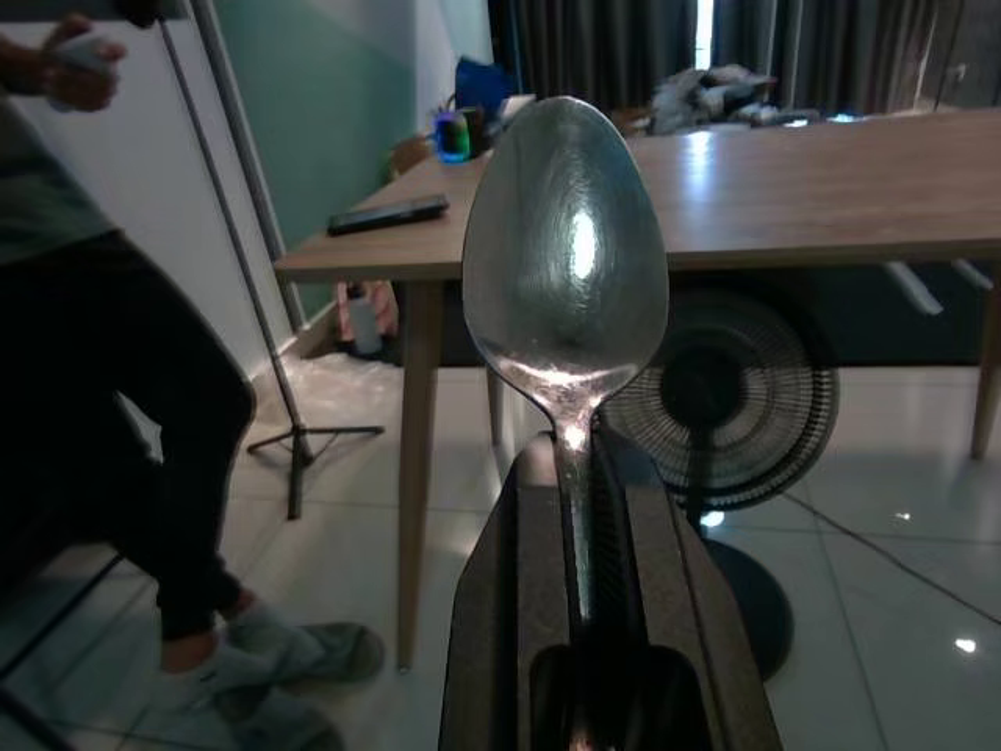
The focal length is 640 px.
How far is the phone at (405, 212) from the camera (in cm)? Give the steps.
True size ≈ 14.5 cm
Edge pixels: (329, 227), (448, 204)
Size in the image = √((448 − 329)² + (227 − 204)²) = 121 px
Depth = focal length × true size ÷ size in the image = 640 × 14.5 ÷ 121 = 76.7 cm
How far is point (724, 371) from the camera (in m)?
0.796
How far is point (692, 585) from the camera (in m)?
0.071
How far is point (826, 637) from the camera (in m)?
0.934
